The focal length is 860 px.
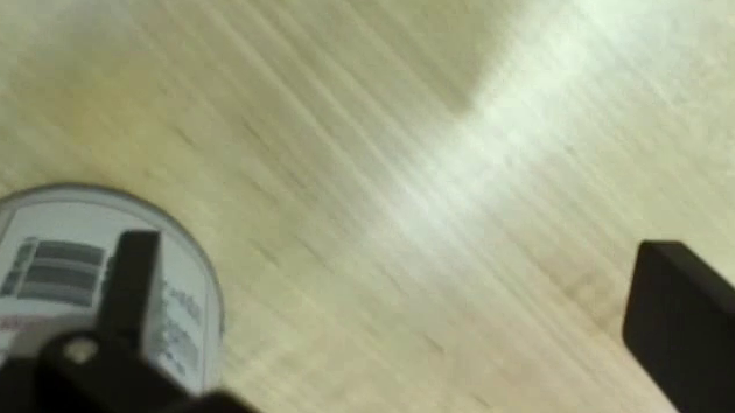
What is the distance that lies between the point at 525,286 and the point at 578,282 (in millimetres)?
13

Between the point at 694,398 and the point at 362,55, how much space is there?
98 millimetres

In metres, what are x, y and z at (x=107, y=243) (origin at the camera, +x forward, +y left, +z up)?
(0.183, 0.057, -0.008)

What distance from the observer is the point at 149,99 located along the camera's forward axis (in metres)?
0.196

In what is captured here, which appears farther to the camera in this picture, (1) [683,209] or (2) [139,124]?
(1) [683,209]

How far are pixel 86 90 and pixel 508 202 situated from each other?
106mm

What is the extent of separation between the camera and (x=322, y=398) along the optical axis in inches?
9.38

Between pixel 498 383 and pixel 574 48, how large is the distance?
94 mm

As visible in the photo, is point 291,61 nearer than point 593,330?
Yes

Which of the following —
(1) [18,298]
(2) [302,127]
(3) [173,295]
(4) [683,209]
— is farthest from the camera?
(4) [683,209]

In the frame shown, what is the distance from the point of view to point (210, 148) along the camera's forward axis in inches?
7.99

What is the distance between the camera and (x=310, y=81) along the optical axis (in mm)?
200

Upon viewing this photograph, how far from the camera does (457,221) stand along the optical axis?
220 mm

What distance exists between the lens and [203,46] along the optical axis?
19.3 centimetres

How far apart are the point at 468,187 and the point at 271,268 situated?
0.175 ft

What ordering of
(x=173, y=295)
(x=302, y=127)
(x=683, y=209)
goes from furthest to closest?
(x=683, y=209), (x=302, y=127), (x=173, y=295)

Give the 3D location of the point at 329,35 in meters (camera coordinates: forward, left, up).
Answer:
(0.196, 0.009, 0.039)

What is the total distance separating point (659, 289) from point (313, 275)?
0.089 metres

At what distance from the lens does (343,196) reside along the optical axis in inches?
8.39

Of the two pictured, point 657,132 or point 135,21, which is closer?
point 135,21

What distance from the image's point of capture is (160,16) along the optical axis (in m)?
0.189

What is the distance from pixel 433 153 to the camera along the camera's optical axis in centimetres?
21.2

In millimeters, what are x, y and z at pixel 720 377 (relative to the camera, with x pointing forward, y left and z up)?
(142, -53, -26)
